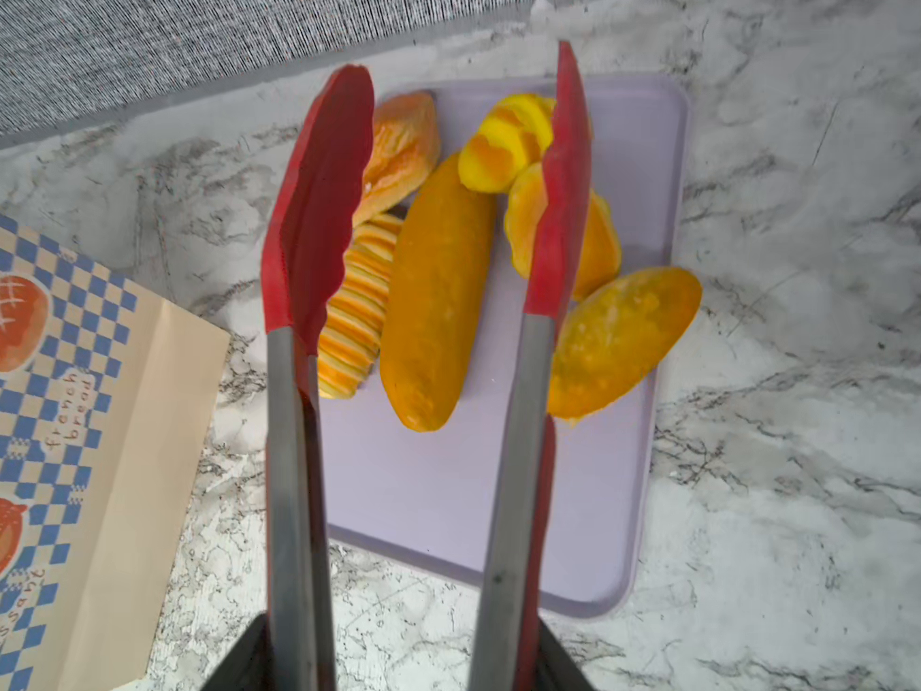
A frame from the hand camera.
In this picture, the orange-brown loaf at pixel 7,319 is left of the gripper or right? left
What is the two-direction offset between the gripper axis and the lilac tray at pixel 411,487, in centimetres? right: 0.5 centimetres, down: 13.2 centimetres
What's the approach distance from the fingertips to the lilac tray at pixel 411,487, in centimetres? 21.4 centimetres
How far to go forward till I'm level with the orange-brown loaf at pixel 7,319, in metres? 0.177 metres
